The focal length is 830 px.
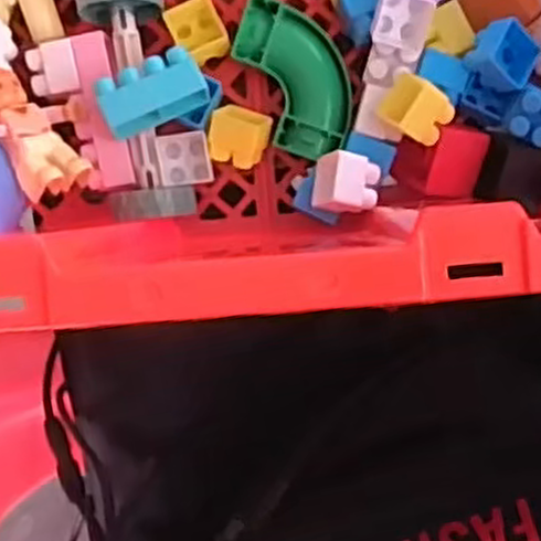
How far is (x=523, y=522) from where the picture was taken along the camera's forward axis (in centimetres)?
29.3

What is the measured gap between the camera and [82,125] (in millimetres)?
401

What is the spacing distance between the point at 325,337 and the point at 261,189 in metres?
0.11

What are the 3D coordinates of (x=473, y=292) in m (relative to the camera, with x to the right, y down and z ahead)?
(0.066, 0.007, 0.264)

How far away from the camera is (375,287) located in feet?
0.87

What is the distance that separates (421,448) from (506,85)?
176 mm

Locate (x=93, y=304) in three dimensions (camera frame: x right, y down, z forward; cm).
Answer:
(-5.6, 1.1, 27.2)

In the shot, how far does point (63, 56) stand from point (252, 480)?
0.21m

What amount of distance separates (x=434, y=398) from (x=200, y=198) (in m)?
0.16

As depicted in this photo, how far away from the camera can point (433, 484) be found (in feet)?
1.23

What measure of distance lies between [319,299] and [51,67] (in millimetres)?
202

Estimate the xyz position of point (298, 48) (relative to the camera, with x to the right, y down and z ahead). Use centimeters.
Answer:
(1.4, -10.5, 40.6)

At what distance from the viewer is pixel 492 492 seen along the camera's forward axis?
0.36 m

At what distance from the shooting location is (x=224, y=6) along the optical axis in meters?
0.43

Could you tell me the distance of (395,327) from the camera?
485 millimetres

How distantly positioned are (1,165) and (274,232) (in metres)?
0.13

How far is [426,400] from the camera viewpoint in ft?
1.38

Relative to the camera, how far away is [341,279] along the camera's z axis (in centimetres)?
26.8
